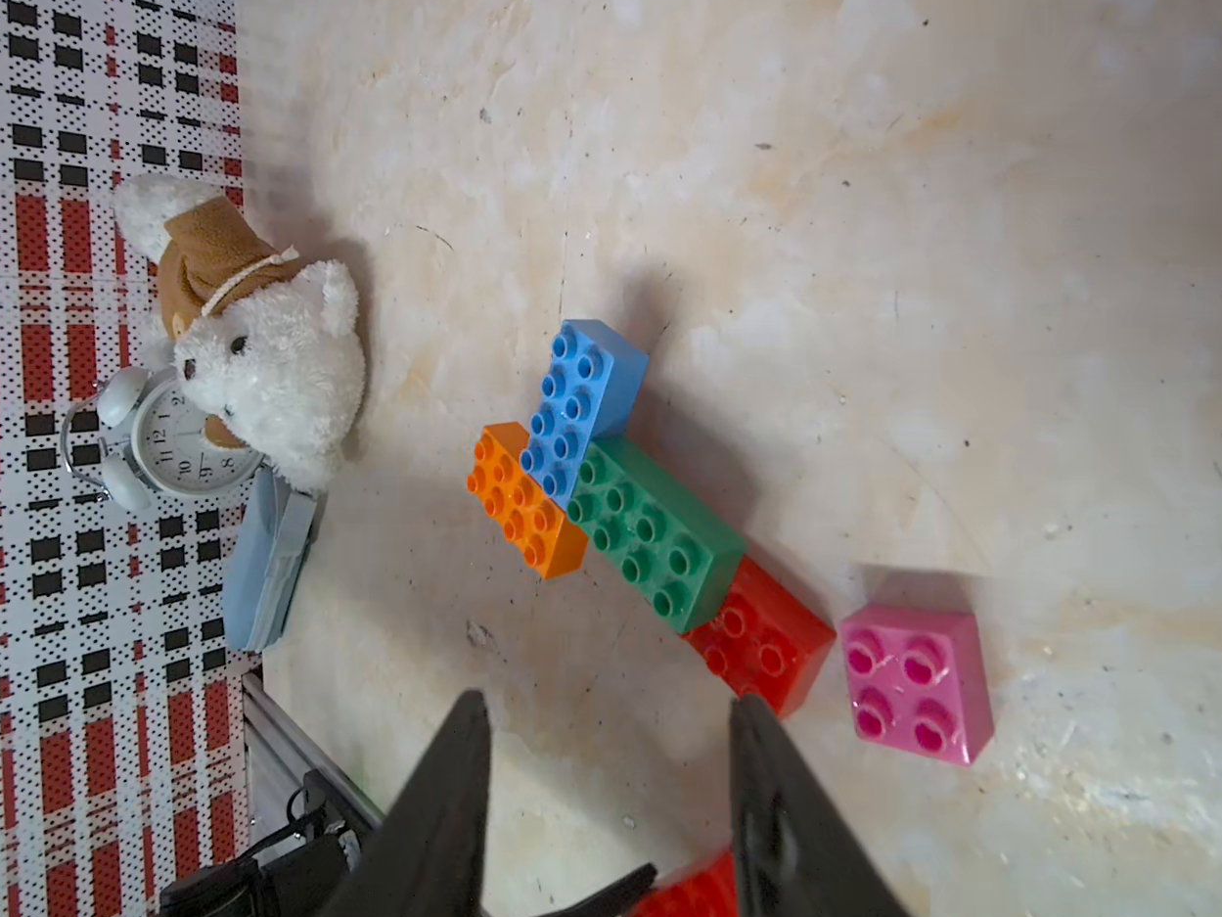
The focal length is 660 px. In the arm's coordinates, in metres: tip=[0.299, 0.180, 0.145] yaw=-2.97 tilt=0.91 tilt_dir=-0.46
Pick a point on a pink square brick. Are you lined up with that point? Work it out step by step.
Pink square brick: pixel (910, 652)
Where the gripper would land if it went straight down: (946, 560)
Error right in the image ≈ -0.001 m
Error up in the image ≈ -0.019 m
Image right, in the arm's axes = (cos(yaw), sin(yaw)) = (cos(-2.97), sin(-2.97)) = (-0.985, -0.171)
Image up, in the arm's axes = (-sin(yaw), cos(yaw)) = (0.171, -0.985)
Move = error right × image right + error up × image up = -0.001 × (-0.985, -0.171) + (-0.019) × (0.171, -0.985) = (-0.002, 0.019) m
New position = tip + move = (0.299, 0.180) + (-0.002, 0.019) = (0.297, 0.199) m
Distance to move = √((-0.002)² + 0.019²) = 0.019 m
Lined up (within 0.02 m)? 0.019 < 0.02, so yes
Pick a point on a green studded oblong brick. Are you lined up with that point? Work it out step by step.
Green studded oblong brick: pixel (675, 550)
Where the gripper would land if it went straight down: (946, 560)
Error right in the image ≈ -0.070 m
Error up in the image ≈ -0.003 m
Image right, in the arm's axes = (cos(yaw), sin(yaw)) = (cos(-2.97), sin(-2.97)) = (-0.985, -0.171)
Image up, in the arm's axes = (-sin(yaw), cos(yaw)) = (0.171, -0.985)
Move = error right × image right + error up × image up = -0.070 × (-0.985, -0.171) + (-0.003) × (0.171, -0.985) = (0.068, 0.015) m
New position = tip + move = (0.299, 0.180) + (0.068, 0.015) = (0.367, 0.195) m
Distance to move = √(0.068² + 0.015²) = 0.070 m
Lined up (within 0.02 m)? 0.070 ≥ 0.02, so no
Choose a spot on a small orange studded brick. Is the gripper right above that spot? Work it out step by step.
Small orange studded brick: pixel (538, 529)
Where the gripper would land if it went straight down: (946, 560)
Error right in the image ≈ -0.144 m
Error up in the image ≈ -0.010 m (measured parallel to the ground, though from here the point appears above the landing spot)
Image right, in the arm's axes = (cos(yaw), sin(yaw)) = (cos(-2.97), sin(-2.97)) = (-0.985, -0.171)
Image up, in the arm's axes = (-sin(yaw), cos(yaw)) = (0.171, -0.985)
Move = error right × image right + error up × image up = -0.144 × (-0.985, -0.171) + (-0.010) × (0.171, -0.985) = (0.140, 0.034) m
New position = tip + move = (0.299, 0.180) + (0.140, 0.034) = (0.439, 0.214) m
Distance to move = √(0.140² + 0.034²) = 0.144 m
Lined up (within 0.02 m)? 0.144 ≥ 0.02, so no
